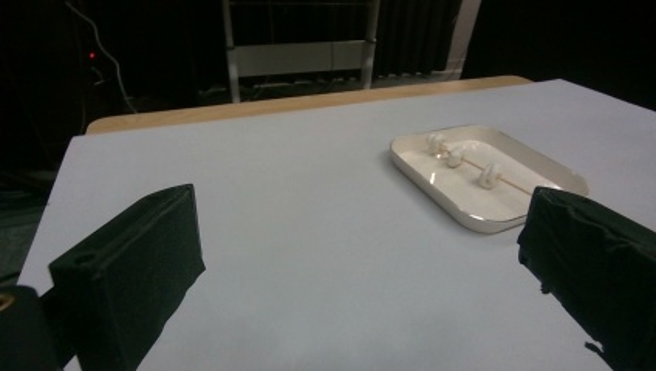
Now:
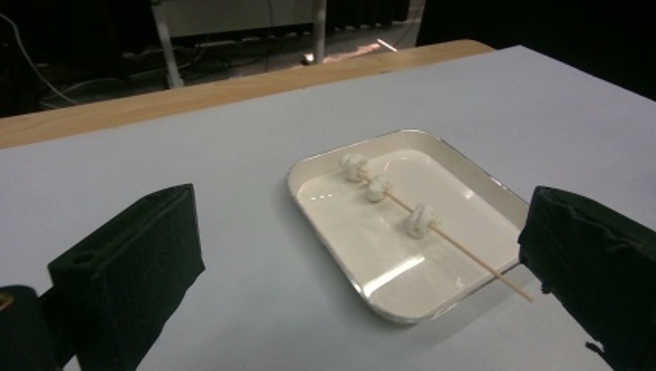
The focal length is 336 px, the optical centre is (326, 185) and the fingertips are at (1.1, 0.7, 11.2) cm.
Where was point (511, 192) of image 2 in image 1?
[560, 165]
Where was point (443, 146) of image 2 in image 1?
[503, 137]
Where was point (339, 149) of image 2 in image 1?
[423, 134]
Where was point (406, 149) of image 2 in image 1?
[473, 138]
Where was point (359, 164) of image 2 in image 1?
[441, 141]
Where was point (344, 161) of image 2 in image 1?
[430, 139]
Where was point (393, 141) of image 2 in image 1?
[464, 131]
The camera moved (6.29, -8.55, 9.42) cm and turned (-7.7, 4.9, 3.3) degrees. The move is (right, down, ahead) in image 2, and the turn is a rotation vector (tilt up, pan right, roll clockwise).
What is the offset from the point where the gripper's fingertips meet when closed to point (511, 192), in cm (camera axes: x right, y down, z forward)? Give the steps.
Same point in image 1: (560, 165)
Lens distortion: small
Corrected for the turn = (560, 165) rotated by (7.7, -4.9, -3.3) degrees = (521, 109)
Shift in y = 109 - 192 = -83 px
Pixels from centre = 109 - 185 = -76 px
Depth = (focal length * move down - pixels from centre * move ahead) / shift = (336 * (-8.55) - (-76) * 9.42) / (-83) = (-2872.8 - (-715.92)) / (-83) = -2156.88 / (-83) = 26.0 cm
Right of the camera ≈ 14.5 cm
Down from the camera ≈ 0.6 cm
Offset = (right, down, depth) - fingertips = (14.5, 0.6, 26.0) - (1.1, 0.7, 11.2) = (13.4, -0.1, 14.8) cm
Between the fingers? no
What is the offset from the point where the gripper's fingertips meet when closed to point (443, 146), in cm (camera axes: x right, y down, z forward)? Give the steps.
Same point in image 1: (503, 137)
Lens distortion: small
Corrected for the turn = (503, 137) rotated by (7.7, -4.9, -3.3) degrees = (468, 83)
Shift in y = 83 - 146 = -63 px
Pixels from centre = 83 - 185 = -102 px
Depth = (focal length * move down - pixels from centre * move ahead) / shift = (336 * (-8.55) - (-102) * 9.42) / (-63) = (-2872.8 - (-960.84)) / (-63) = -1911.96 / (-63) = 30.3 cm
Right of the camera = (x - centre x) * depth / focal length = (443 - 326) * 30.3 / 336 = 10.6 cm
Down from the camera = (y - centre y) * depth / focal length = (146 - 185) * 30.3 / 336 = -3.5 cm
Offset = (right, down, depth) - fingertips = (10.6, -3.5, 30.3) - (1.1, 0.7, 11.2) = (9.5, -4.2, 19.1) cm
Between the fingers? no
